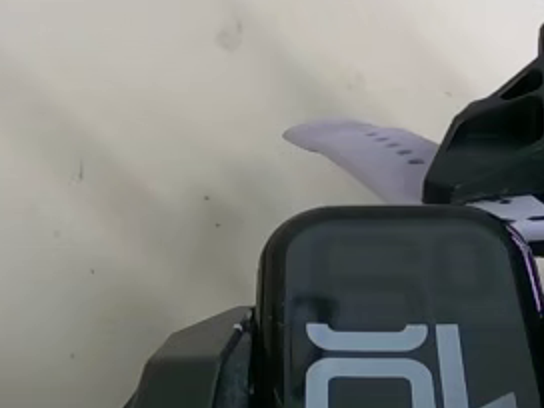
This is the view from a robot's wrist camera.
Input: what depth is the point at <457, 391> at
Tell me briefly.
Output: Along the camera's viewing axis, the point at <457, 391> is 3.2 in out.
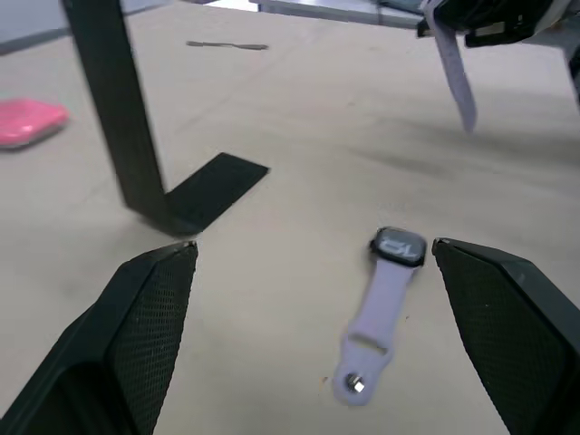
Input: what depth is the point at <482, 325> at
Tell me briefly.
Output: Along the camera's viewing axis, the point at <482, 325> is 3.1 in out.
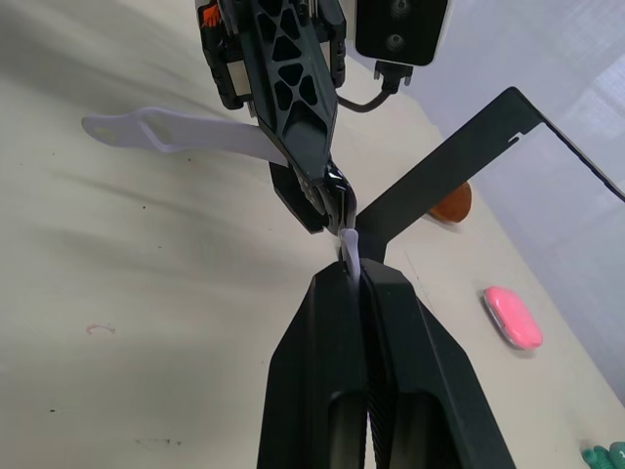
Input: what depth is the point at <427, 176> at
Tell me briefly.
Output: Along the camera's viewing axis, the point at <427, 176> is 12.6 in out.
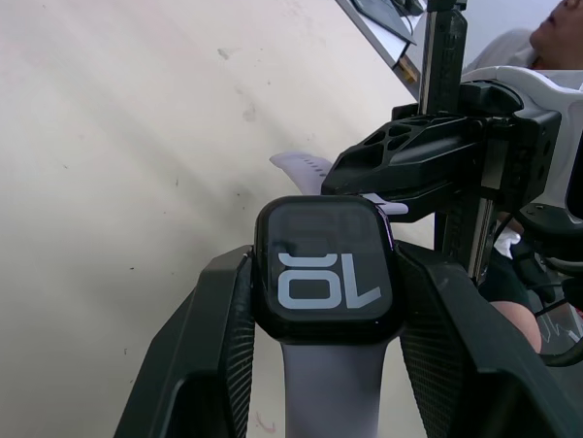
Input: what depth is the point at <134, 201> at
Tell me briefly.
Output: Along the camera's viewing axis, the point at <134, 201> is 6.9 in out.
